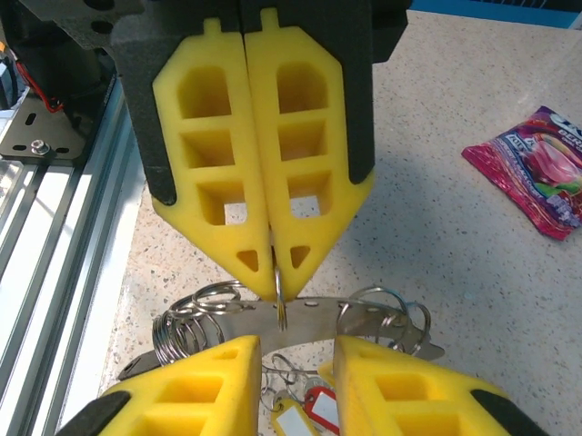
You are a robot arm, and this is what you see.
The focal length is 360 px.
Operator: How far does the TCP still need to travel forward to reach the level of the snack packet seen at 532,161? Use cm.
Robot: 28.1 cm or so.
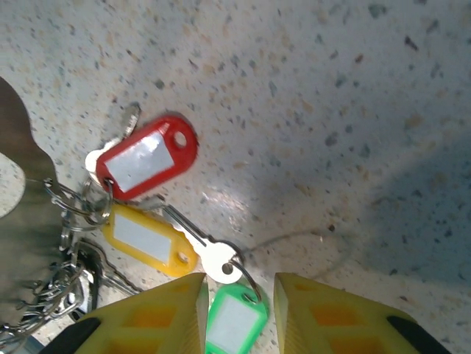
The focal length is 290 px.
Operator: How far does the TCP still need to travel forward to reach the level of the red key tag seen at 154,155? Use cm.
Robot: 3.4 cm or so.
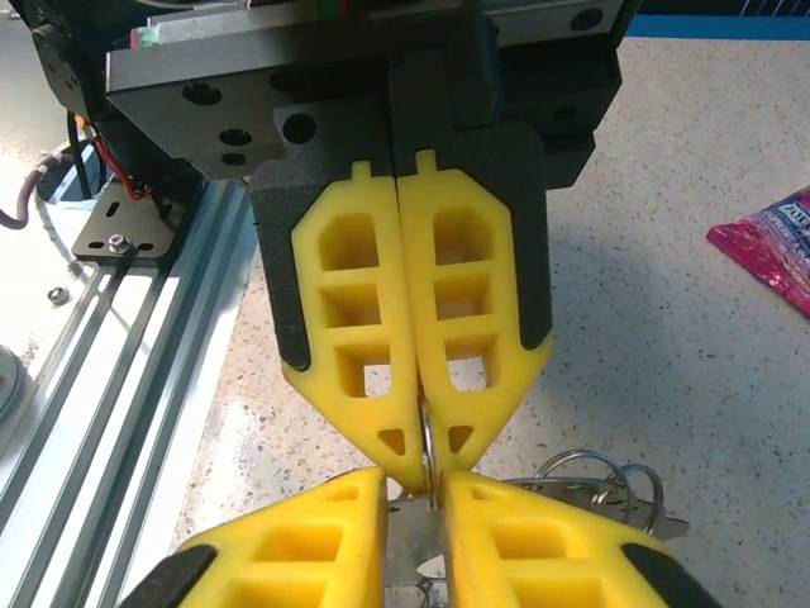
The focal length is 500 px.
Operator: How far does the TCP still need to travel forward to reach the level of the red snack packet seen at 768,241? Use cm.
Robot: 24.4 cm or so.
